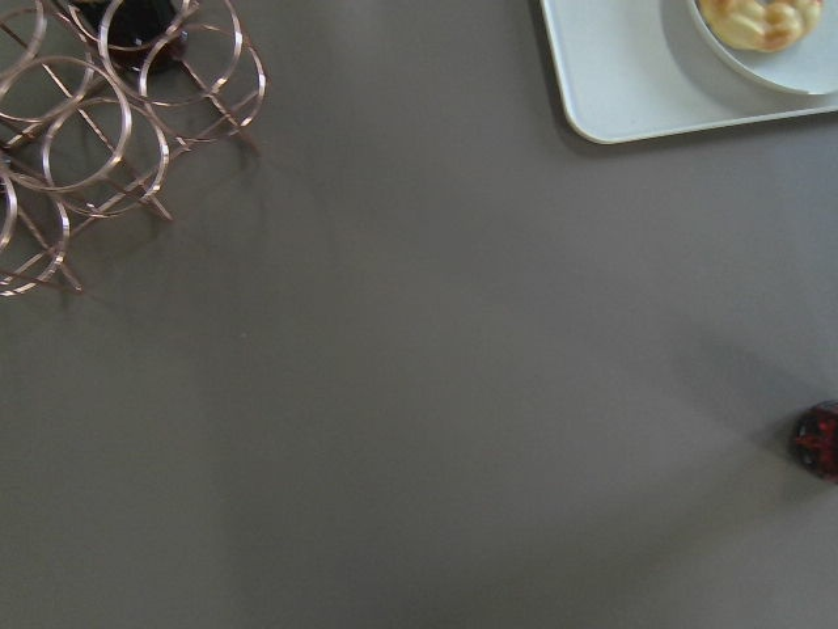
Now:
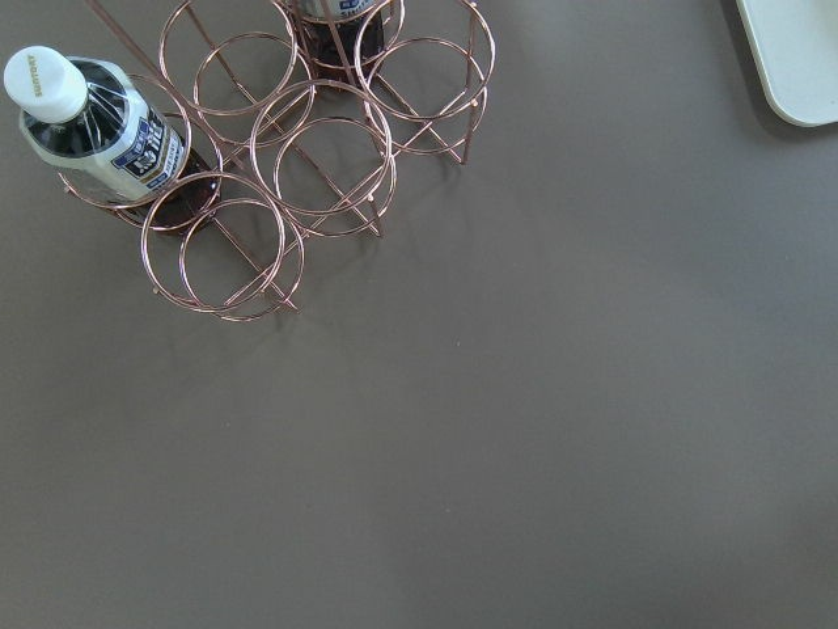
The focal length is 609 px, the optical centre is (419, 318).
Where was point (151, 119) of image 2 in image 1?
out of view
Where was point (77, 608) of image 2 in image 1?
out of view
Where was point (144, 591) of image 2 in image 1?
out of view
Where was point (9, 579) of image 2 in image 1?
out of view
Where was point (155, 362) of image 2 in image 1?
out of view
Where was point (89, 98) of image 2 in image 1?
out of view
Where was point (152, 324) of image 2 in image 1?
out of view
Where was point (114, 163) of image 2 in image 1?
out of view
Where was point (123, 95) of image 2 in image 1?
out of view
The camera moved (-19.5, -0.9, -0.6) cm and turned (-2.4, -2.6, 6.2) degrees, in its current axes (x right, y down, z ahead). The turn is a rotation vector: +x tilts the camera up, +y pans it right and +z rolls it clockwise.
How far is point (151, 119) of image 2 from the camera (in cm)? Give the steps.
Same point in image 1: out of view, so can't triangulate
Estimated depth: about 33.5 cm
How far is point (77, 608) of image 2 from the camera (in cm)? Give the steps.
Same point in image 1: out of view, so can't triangulate
Estimated depth: about 46.1 cm
